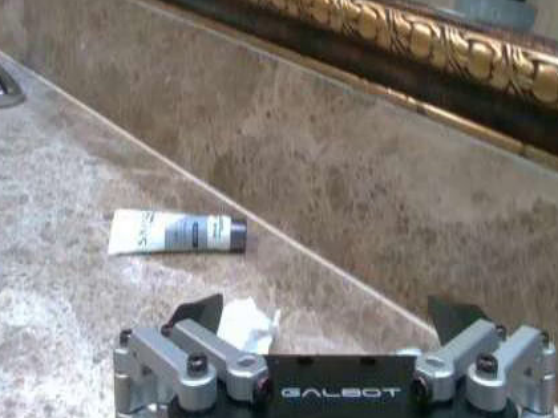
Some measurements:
Query: The crumpled white wrapper is how far from the camera? Report lengths in m.
Result: ~0.31 meters.
Query: length the tube please
Report lengths in m.
Result: ~0.12 meters.
Query: What depth does the camera see the tube at? Report lengths in m.
Result: ~0.37 meters.
